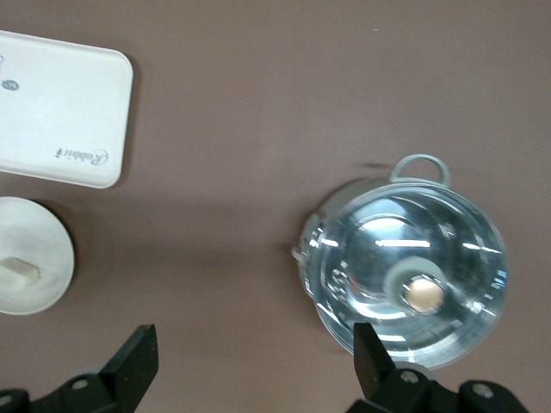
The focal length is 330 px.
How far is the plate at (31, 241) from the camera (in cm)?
56.9
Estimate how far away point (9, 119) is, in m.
0.543
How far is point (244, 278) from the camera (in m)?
0.559
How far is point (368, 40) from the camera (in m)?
0.511
